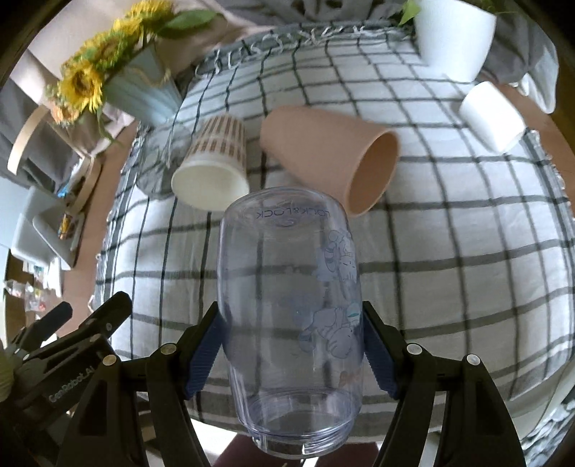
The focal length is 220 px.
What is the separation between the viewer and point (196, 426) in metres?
0.157

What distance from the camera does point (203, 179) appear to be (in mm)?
181

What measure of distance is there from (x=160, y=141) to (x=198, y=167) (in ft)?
0.421

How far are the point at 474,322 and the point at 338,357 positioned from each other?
0.456ft

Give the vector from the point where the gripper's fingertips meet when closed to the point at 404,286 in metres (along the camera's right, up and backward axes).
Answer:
(0.087, 0.006, -0.025)

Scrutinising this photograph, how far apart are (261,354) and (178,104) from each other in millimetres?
479

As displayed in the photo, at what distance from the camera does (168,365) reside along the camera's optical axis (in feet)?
0.205

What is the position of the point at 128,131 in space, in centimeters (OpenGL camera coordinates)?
(-45.2, 32.1, -42.7)

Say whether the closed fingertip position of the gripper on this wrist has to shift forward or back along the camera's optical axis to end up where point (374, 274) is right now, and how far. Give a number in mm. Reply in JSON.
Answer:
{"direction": "forward", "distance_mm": 35}

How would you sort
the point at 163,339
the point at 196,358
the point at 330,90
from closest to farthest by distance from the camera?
the point at 196,358
the point at 163,339
the point at 330,90

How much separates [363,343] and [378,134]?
119 millimetres

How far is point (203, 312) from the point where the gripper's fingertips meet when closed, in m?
0.108

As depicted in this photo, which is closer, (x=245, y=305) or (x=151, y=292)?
(x=245, y=305)

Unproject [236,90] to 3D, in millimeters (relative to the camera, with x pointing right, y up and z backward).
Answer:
(-92, 266, -301)

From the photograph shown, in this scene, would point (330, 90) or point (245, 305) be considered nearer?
point (245, 305)

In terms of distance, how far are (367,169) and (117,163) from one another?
0.527 metres

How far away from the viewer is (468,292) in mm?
135

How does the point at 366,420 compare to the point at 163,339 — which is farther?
the point at 163,339

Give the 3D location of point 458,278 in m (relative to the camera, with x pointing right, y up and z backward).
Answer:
(0.136, -0.026, -0.142)

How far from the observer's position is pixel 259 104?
0.267 m

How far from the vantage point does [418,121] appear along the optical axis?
19.5 cm

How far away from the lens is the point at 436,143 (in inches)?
7.14

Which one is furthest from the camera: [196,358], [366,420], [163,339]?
[163,339]

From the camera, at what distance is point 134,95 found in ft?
0.818

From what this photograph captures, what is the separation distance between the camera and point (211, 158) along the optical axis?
0.528ft

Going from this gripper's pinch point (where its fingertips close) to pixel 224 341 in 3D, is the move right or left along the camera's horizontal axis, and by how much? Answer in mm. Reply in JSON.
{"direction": "left", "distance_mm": 32}

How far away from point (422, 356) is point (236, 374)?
0.079m
